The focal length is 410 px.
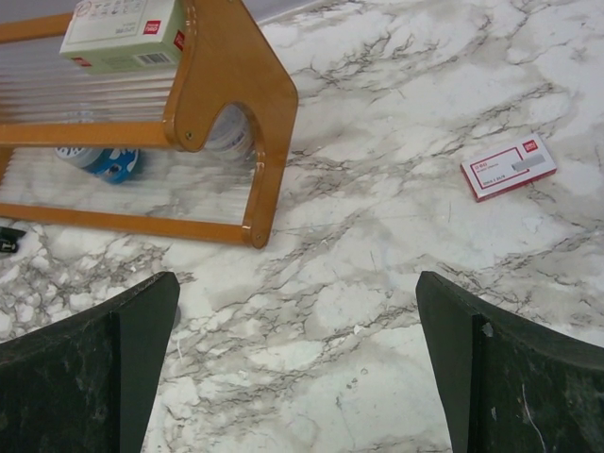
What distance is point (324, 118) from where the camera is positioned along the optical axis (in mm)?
455

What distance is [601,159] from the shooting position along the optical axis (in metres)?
0.339

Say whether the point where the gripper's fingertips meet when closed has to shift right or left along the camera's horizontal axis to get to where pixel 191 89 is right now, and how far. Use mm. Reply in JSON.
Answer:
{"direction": "left", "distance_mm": 81}

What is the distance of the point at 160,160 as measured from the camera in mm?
521

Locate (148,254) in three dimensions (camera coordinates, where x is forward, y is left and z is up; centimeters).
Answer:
(48.8, 18.1, -3.3)

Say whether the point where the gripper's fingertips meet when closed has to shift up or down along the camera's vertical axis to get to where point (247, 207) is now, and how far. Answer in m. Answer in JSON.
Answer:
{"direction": "up", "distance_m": 0.039}

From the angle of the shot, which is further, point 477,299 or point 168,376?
point 168,376

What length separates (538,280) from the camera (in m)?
0.330

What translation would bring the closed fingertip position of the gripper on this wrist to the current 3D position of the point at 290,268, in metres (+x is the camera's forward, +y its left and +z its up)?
(0.266, 0.010, -0.023)

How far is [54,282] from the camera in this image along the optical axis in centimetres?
53.1

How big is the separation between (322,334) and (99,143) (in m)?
0.254

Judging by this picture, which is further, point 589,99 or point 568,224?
point 589,99

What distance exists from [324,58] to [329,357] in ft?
1.097

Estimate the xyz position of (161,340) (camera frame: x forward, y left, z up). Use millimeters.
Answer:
(134, 46, -37)

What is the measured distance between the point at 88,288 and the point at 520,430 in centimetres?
52.9

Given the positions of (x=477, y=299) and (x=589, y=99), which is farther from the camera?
(x=589, y=99)

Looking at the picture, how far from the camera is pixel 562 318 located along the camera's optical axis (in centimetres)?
31.6

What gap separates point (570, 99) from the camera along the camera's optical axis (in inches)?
14.30

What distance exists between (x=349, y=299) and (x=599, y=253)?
0.689 feet

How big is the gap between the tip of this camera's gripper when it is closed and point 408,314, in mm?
239

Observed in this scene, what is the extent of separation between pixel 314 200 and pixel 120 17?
233 mm

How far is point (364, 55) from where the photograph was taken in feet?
1.513

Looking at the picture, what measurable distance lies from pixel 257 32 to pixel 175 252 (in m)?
0.252

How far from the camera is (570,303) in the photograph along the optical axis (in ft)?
1.041

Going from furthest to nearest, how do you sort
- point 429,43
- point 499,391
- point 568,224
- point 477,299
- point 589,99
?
point 429,43, point 589,99, point 568,224, point 477,299, point 499,391

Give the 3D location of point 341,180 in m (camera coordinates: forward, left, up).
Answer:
(0.424, -0.041, 0.047)

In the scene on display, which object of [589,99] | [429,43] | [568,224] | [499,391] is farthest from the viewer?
[429,43]
